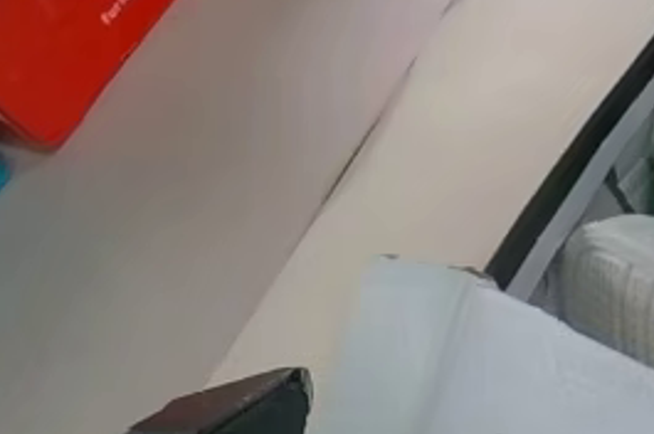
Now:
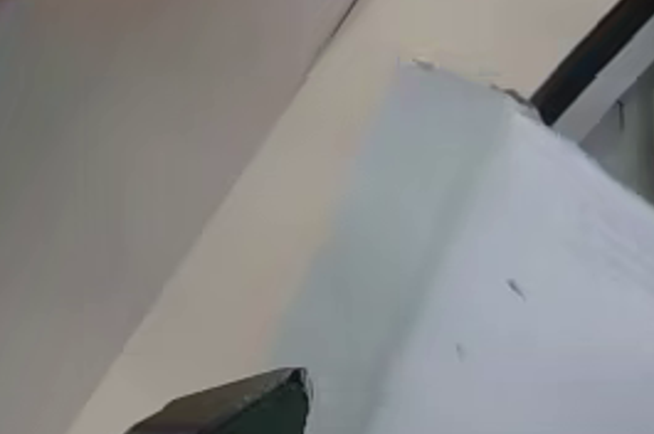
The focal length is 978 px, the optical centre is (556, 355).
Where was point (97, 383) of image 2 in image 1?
out of view
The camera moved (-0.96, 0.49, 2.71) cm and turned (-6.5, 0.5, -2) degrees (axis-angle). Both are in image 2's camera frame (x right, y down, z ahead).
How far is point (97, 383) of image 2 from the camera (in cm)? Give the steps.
Match in image 1: out of view, so can't triangulate
Depth by eye ~ 31.4 cm
